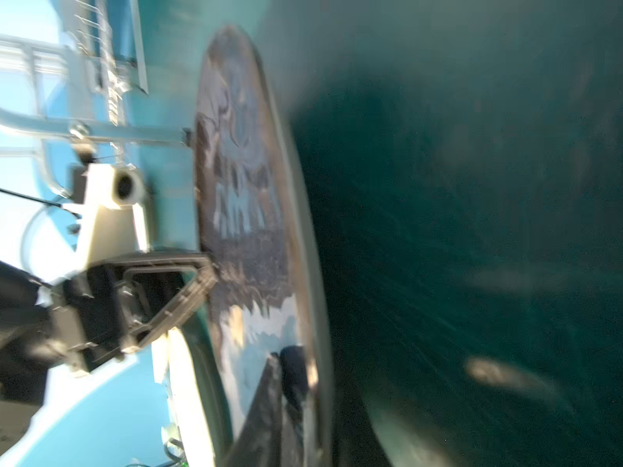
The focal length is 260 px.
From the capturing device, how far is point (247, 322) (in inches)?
4.88

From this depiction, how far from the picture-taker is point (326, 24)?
8.7 cm

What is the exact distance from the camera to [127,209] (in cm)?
20.8

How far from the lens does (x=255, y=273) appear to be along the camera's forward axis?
4.33 inches

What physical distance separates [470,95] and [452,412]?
3.02 inches

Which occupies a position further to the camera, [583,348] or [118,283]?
[118,283]

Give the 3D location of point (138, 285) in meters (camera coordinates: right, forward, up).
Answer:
(-0.121, 0.178, -0.033)

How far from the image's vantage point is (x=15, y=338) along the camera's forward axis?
0.621 feet

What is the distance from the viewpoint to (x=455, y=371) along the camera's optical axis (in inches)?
2.92

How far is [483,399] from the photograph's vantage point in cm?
7.0

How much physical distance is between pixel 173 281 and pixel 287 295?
0.14 metres

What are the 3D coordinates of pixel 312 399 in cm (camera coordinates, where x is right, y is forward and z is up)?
(0.0, 6.7, -3.8)

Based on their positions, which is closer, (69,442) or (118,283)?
(118,283)

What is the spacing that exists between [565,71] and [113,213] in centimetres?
25.8

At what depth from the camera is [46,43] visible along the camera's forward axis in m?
0.38

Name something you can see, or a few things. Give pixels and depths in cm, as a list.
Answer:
- plate [243,202]: 11.2 cm

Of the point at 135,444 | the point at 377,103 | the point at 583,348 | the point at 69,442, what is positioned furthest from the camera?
the point at 135,444

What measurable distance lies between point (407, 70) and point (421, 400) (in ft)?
0.29
